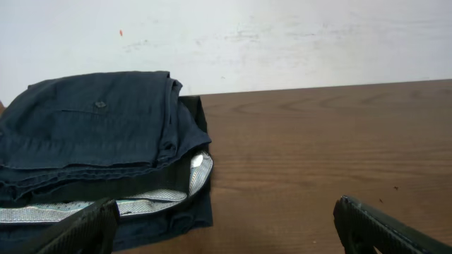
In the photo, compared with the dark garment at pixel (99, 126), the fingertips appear lower.
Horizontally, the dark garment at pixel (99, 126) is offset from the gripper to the left.
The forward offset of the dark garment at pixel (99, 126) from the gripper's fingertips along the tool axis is 19.7 cm.
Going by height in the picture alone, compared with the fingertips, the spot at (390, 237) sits lower.
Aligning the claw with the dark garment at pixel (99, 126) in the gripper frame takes 16.7 cm to the left and 5.8 cm down.
